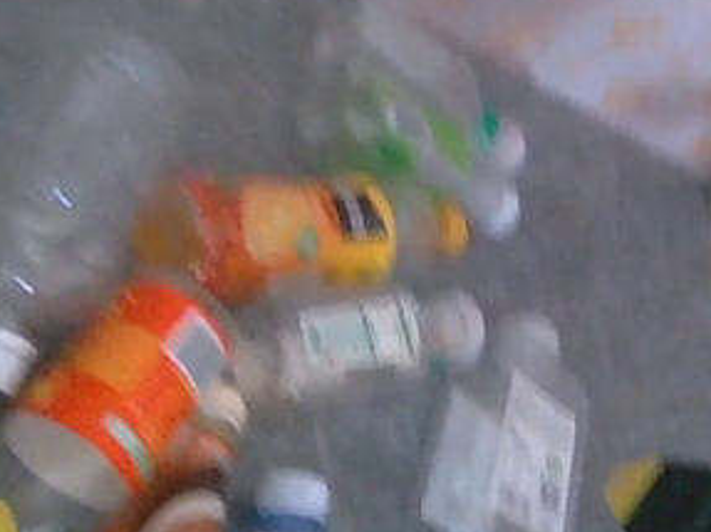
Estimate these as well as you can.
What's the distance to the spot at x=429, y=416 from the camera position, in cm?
59.6
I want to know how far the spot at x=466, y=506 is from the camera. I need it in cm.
54.3
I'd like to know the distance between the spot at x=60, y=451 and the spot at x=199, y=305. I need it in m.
0.082
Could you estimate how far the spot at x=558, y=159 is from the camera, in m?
0.795
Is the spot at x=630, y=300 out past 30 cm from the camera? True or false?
true
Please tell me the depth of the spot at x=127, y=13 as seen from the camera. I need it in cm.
54.6
